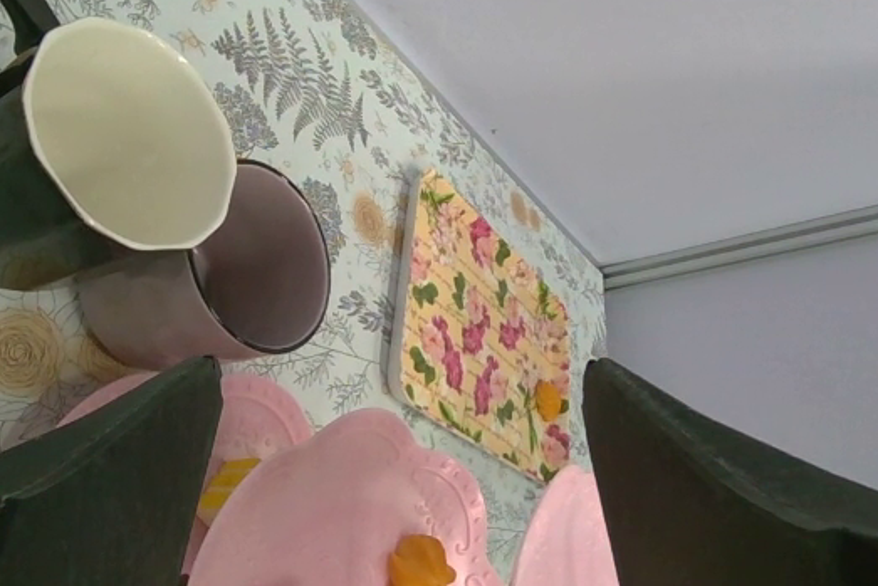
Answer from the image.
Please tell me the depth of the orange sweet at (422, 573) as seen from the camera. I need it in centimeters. 31.6 centimetres
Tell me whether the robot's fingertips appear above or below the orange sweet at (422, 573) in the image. above
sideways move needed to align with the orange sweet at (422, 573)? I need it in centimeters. 0.6 centimetres to the right
